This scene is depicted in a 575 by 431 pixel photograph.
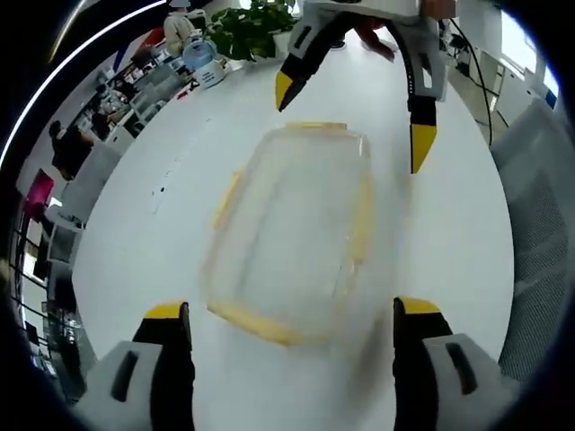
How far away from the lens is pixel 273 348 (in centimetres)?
15.2

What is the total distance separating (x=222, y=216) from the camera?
9.40 inches

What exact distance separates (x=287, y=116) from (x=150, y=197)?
0.322 m

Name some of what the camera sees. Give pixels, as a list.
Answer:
- clear plastic container (292,238)
- round white table (467,233)
- potted plant (256,31)

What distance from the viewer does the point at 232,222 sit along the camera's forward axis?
0.231 m

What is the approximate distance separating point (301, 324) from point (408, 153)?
0.245m

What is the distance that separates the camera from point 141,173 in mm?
393

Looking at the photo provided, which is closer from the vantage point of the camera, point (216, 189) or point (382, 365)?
point (382, 365)

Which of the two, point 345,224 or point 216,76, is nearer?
point 345,224

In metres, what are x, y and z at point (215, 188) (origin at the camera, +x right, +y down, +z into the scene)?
(-0.115, -0.041, 0.268)

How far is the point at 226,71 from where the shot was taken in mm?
600

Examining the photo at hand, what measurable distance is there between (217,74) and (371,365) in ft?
2.838

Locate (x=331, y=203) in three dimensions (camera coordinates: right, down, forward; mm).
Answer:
(45, -13, 208)

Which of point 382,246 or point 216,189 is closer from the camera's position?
point 382,246

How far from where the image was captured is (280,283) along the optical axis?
182 millimetres

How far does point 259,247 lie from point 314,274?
67mm

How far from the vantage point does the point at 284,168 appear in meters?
0.250

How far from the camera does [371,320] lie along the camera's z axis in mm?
144
